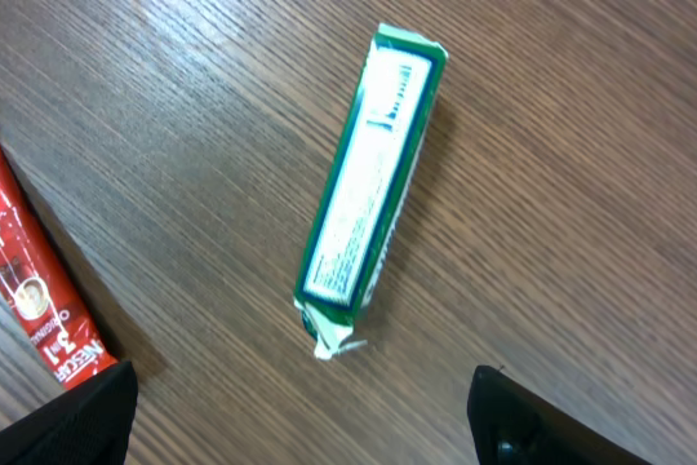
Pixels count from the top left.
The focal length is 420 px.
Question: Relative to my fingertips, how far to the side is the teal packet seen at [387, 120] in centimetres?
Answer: 2.7 cm right

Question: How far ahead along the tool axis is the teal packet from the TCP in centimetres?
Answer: about 6.6 cm

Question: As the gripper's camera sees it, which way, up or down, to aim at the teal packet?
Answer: up

